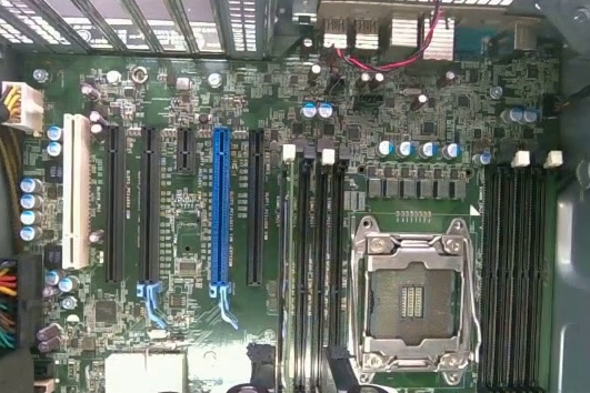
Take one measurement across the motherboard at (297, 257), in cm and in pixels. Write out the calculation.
Actual size ≈ 30.5 cm
Opposite edges: (46, 262), (552, 252)
Size in the image = sqrt((552 - 46)^2 + (262 - 252)^2) = 506 px
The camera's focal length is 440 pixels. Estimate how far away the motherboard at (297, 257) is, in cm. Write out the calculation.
Depth = focal length * actual size / size in the image = 440 * 30.5 / 506 = 26.5 cm
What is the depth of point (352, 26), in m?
0.248
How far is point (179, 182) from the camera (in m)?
0.259
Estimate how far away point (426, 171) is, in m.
0.266
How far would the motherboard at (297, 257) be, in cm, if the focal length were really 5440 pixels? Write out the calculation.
Depth = focal length * actual size / size in the image = 5440 * 30.5 / 506 = 327.9 cm
